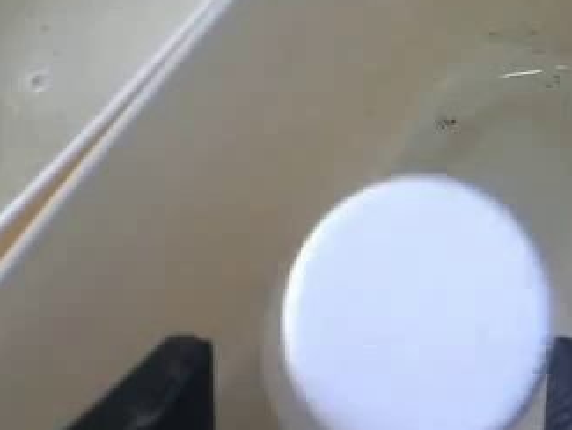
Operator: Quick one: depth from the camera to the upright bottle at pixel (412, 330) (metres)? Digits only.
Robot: 0.122
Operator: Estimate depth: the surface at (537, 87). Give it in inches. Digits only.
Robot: 10.9
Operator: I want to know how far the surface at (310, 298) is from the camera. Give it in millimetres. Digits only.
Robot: 125
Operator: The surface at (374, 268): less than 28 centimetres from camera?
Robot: yes
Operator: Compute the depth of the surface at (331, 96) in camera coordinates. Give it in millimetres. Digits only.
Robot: 210
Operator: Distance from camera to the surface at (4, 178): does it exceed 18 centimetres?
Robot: yes
